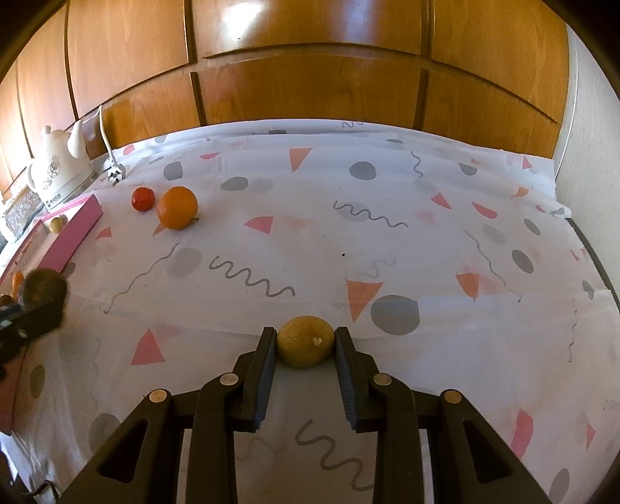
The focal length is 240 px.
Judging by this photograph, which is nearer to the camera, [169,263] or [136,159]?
[169,263]

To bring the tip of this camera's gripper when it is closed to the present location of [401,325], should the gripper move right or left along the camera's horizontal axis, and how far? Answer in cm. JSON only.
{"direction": "right", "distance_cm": 5.4}

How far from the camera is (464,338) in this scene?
0.383ft

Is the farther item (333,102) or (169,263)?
(333,102)

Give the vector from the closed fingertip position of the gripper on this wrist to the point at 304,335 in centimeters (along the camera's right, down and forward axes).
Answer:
(-0.1, -0.6, -2.1)

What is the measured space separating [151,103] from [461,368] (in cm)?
57.8

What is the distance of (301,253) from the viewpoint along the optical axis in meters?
0.168

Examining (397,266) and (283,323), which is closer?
(283,323)

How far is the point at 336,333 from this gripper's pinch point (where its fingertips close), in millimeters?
21

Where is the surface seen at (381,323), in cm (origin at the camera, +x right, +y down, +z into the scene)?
(4.3, 3.0, 12.8)

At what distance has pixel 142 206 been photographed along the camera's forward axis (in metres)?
0.209

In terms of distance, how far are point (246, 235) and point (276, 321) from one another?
0.082 metres

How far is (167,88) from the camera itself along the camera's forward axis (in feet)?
0.952

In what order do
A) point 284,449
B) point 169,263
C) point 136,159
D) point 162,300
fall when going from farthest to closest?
point 136,159
point 169,263
point 162,300
point 284,449

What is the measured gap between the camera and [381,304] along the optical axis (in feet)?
0.447

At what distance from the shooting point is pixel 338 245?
0.564ft

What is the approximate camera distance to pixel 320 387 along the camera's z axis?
0.105 meters

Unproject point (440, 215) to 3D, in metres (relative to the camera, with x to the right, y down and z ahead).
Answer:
(0.130, -0.052, 0.198)

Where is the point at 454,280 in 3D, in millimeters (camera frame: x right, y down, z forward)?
(107, 8, 147)

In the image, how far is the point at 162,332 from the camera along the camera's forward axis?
0.124 metres

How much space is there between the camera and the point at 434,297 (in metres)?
0.138

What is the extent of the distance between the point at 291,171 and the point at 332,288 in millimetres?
158

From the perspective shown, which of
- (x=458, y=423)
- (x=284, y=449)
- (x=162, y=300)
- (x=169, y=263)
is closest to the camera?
(x=458, y=423)

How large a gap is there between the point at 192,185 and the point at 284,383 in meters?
0.234

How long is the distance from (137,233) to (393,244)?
233 mm

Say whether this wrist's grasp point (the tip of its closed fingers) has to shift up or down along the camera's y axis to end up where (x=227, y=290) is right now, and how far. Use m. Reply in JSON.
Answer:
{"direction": "up", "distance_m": 0.023}

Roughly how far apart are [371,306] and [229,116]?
399 mm
